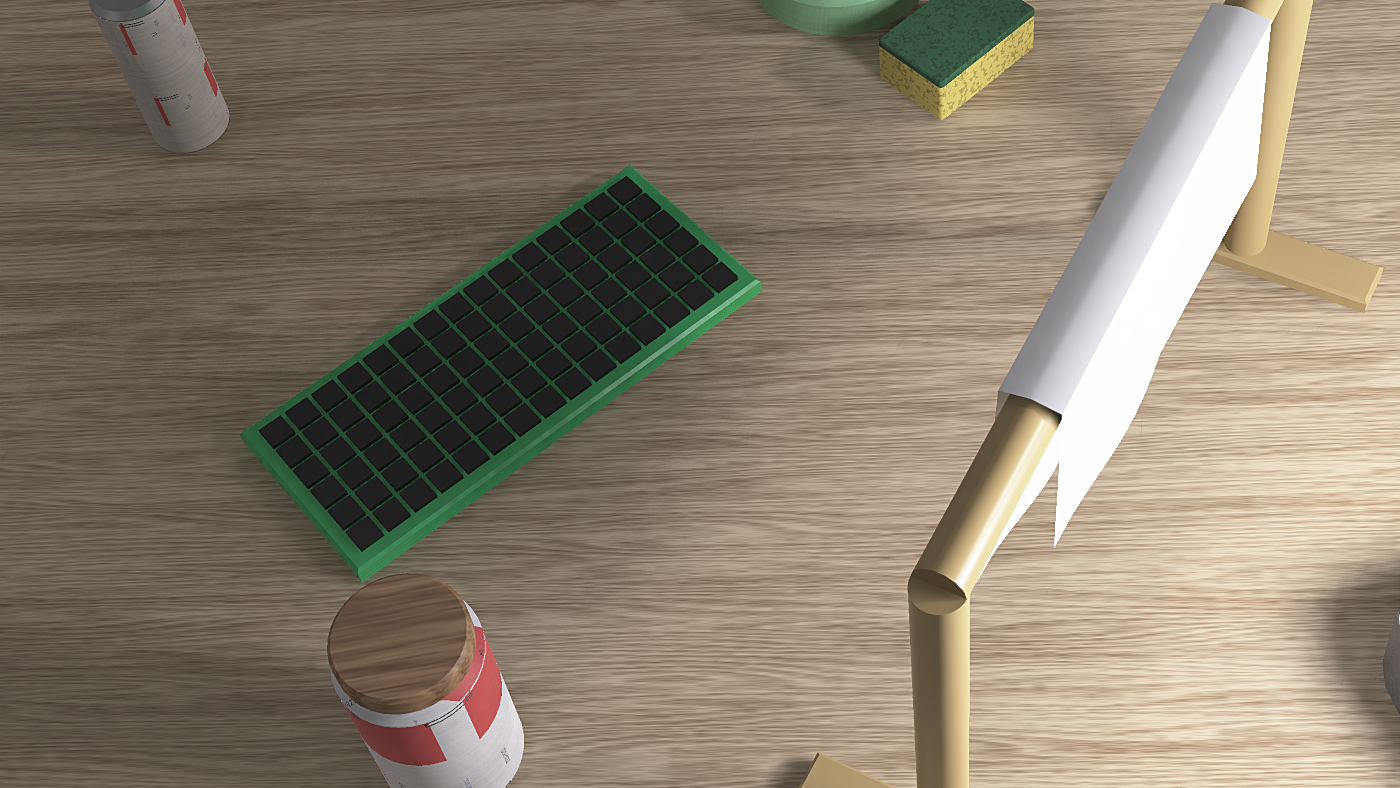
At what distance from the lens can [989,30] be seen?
1.333 meters

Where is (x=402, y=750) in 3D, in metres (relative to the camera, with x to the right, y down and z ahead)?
(-0.148, 0.178, 1.036)

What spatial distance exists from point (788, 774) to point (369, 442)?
32.4 centimetres

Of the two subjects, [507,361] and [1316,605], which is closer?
[1316,605]

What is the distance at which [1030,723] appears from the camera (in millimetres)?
1104

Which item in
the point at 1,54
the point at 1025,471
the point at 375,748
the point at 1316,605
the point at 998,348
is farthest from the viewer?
the point at 1,54

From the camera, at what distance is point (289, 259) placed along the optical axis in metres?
1.336

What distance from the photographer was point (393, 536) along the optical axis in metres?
1.195

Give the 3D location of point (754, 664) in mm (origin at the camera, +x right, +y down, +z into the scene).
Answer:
(30, 148, 1141)

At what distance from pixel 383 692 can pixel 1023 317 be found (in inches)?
18.42

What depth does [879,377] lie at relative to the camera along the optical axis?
1.238 metres

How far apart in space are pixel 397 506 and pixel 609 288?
19.0cm

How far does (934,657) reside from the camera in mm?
866

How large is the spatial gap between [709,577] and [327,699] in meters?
0.223

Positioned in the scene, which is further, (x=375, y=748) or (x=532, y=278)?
(x=532, y=278)

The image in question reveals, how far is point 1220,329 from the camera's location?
1.231 metres

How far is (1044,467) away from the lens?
3.393ft
